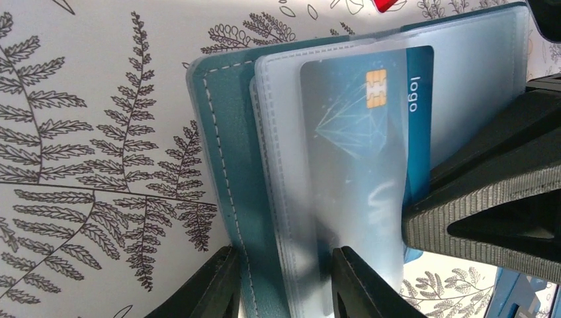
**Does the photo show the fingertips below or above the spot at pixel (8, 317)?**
The fingertips appear above the spot at pixel (8, 317) in the photo.

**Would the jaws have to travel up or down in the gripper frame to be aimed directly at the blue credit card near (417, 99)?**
You'd move up.

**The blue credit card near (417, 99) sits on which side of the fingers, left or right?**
Right, I think.

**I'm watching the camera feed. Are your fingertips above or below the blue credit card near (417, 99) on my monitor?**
The fingertips appear below the blue credit card near (417, 99) in the photo.

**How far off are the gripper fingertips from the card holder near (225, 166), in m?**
0.038 metres in a straight line.

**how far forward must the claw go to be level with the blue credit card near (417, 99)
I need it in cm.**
Roughly 2.6 centimetres ahead of the tips.

